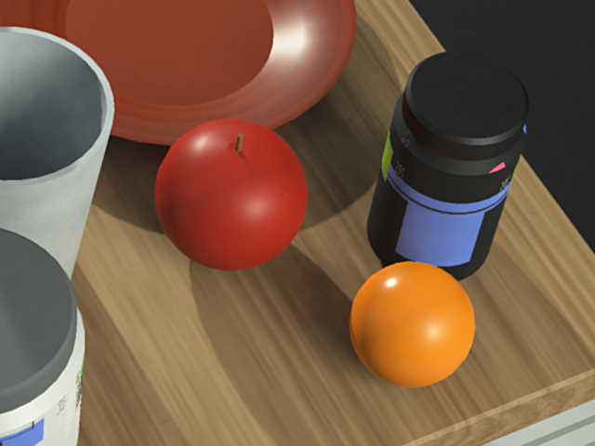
Question: The ball seen at x=412, y=324 is how far from the camera (millimeters)? Return JSON.
Answer: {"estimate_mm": 909}

Question: camera to the jar seen at x=448, y=163 distance pls
(in millimeters) Return JSON.
Answer: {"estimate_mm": 916}

Question: is point x=226, y=104 behind point x=549, y=425 depth-wise
Return JSON.
Answer: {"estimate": false}

Question: Using depth, how far is the jar seen at x=448, y=163 from the ball seen at x=412, y=324 (millimeters)? Return JSON.
Answer: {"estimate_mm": 73}

